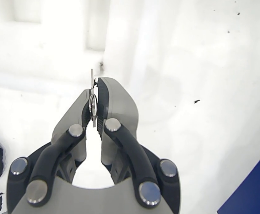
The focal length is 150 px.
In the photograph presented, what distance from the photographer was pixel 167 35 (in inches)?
7.10

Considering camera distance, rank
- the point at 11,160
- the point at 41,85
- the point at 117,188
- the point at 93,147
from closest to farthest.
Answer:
the point at 117,188, the point at 41,85, the point at 93,147, the point at 11,160

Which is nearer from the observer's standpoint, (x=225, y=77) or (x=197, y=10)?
(x=197, y=10)

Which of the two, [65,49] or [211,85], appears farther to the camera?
[211,85]

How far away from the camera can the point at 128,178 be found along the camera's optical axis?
7.1 cm

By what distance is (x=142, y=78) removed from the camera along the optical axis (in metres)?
0.209

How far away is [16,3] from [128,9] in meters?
0.131

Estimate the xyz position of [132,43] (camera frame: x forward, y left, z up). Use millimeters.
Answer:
(180, -3, 78)

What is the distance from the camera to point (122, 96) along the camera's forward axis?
10.8 centimetres

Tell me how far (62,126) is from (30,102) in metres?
0.183

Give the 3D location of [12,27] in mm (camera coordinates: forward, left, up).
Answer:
(149, 144, 98)

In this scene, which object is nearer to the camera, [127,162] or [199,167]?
[127,162]

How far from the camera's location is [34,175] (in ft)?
0.196

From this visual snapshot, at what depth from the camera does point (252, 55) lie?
0.199m

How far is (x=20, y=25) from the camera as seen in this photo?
0.489 ft

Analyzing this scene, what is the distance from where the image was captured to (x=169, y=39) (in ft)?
0.600

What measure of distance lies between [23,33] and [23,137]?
0.676 ft

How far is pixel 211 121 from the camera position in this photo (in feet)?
0.830

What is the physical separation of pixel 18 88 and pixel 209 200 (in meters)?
0.447

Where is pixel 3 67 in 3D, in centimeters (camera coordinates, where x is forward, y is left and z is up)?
(18.6, 18.8, 5.7)

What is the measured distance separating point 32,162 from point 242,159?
1.121 feet

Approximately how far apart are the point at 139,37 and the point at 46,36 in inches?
4.51

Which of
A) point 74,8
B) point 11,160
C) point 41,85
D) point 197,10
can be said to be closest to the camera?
point 74,8
